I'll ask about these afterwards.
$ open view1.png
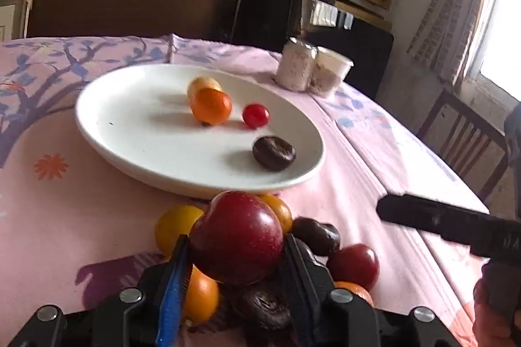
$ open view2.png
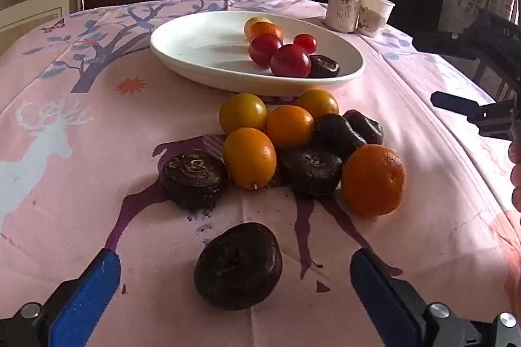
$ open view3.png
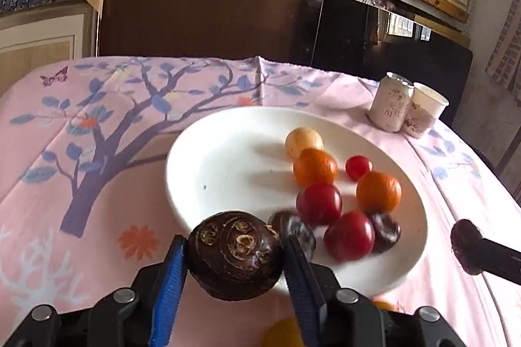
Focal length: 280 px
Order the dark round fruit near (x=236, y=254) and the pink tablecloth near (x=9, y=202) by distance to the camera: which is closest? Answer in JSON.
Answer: {"result": "dark round fruit"}
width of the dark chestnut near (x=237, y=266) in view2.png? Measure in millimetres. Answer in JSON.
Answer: {"result_mm": 43}
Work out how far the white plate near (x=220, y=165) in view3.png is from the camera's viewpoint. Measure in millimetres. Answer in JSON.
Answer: {"result_mm": 284}
